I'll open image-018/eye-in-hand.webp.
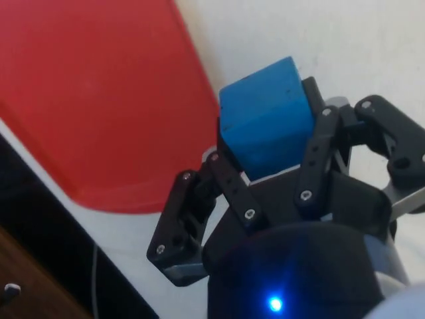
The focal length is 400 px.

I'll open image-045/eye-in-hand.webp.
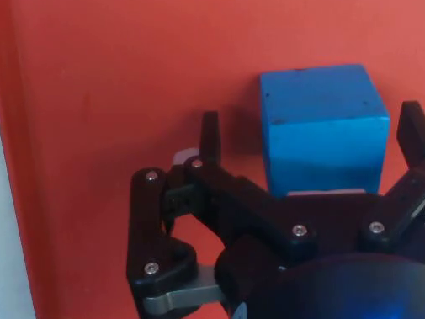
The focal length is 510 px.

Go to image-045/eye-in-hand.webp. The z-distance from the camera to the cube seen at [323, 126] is 19.9 cm.
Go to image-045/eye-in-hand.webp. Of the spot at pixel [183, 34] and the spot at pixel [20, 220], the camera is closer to the spot at pixel [183, 34].
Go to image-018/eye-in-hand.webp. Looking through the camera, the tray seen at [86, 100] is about 47.3 cm away.
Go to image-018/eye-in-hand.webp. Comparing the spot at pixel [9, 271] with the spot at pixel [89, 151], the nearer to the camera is the spot at pixel [89, 151].
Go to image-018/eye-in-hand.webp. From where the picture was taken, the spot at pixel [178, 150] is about 51.0 cm away.
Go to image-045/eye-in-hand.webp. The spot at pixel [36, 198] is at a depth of 29.2 cm.
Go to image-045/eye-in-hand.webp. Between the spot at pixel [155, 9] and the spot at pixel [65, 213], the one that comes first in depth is the spot at pixel [155, 9].
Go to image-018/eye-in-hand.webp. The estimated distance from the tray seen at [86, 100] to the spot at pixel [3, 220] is 53.6 cm.
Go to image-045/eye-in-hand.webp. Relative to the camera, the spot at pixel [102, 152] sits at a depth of 27.8 cm.
